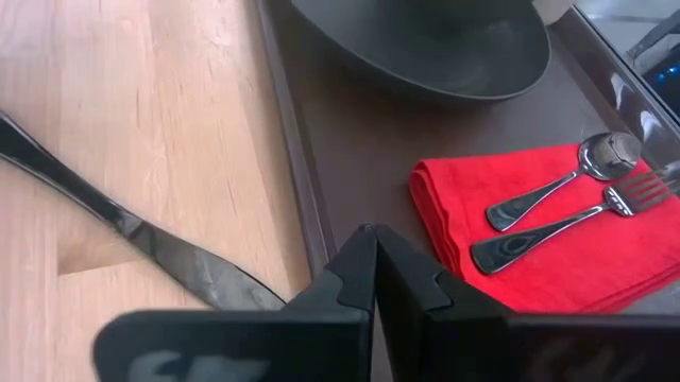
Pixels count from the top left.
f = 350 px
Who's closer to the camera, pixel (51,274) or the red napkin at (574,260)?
Pixel (51,274)
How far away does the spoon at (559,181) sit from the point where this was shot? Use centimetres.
Approx. 24.9 cm
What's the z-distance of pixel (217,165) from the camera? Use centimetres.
Approx. 19.0 cm
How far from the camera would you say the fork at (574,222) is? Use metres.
Approx. 0.232 m
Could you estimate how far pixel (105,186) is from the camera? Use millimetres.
Approx. 168 mm
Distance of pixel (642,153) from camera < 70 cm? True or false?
True
